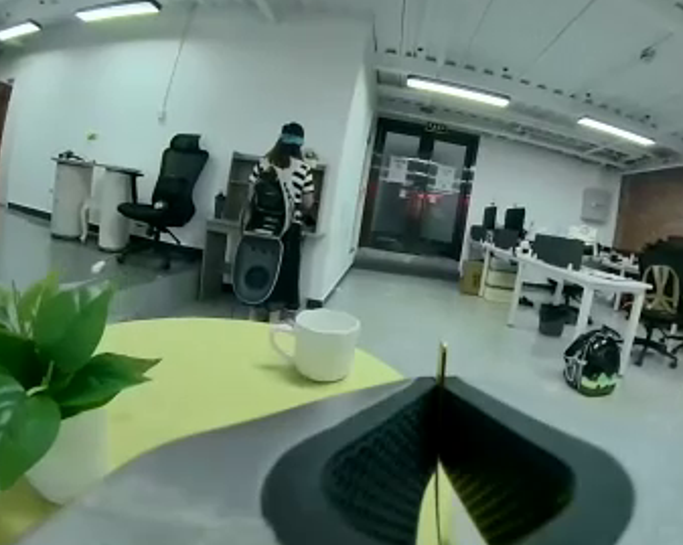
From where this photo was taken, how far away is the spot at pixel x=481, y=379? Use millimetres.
Approximately 1784 mm
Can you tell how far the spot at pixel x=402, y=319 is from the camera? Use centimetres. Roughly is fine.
Approximately 278 cm
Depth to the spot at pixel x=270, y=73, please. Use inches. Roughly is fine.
Approximately 98 in
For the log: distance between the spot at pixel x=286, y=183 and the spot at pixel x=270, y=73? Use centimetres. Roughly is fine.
Approximately 134 cm
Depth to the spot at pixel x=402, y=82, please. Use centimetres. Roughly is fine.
Approximately 345 cm
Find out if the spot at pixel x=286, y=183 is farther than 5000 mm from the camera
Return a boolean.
False
